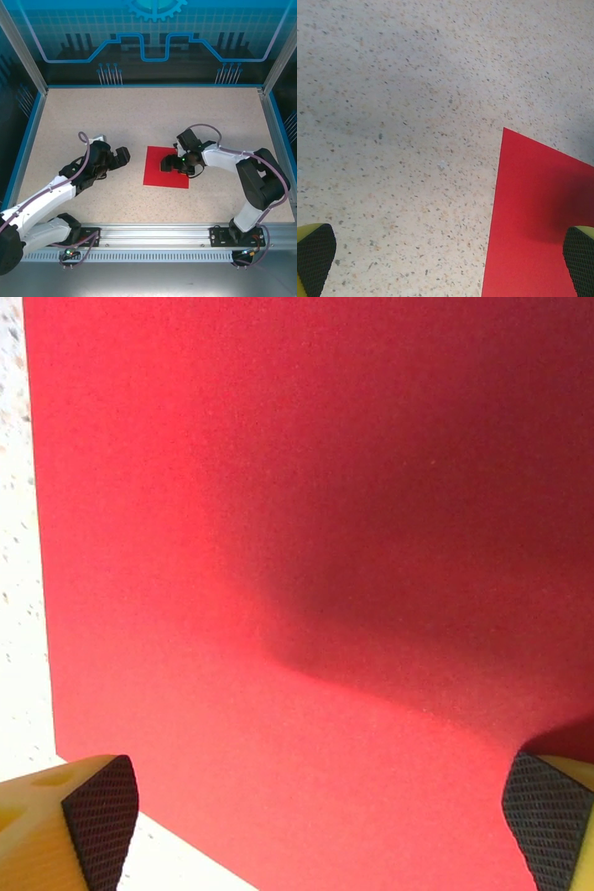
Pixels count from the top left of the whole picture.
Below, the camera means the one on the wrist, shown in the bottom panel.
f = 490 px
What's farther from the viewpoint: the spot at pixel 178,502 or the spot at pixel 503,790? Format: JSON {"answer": "spot at pixel 178,502"}
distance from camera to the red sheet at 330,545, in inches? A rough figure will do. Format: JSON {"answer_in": 4}
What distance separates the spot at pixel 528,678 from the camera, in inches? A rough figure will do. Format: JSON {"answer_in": 3}
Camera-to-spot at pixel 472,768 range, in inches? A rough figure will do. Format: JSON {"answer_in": 4}
